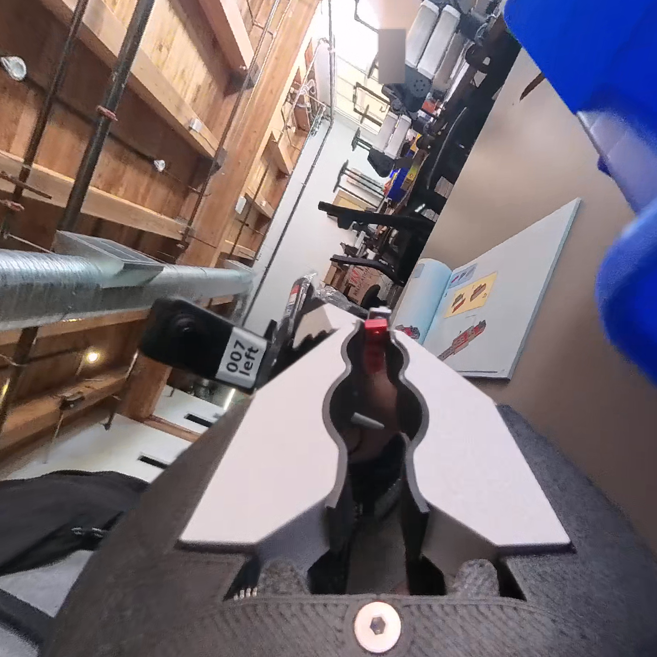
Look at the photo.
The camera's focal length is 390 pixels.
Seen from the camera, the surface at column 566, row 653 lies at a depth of 0.041 m.
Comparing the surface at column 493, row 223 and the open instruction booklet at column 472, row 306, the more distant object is the surface at column 493, row 223.
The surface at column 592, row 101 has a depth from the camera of 0.166 m.
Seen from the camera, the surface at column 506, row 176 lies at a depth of 0.404 m.
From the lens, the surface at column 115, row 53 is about 3.354 m away.
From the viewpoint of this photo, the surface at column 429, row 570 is 0.202 m away.
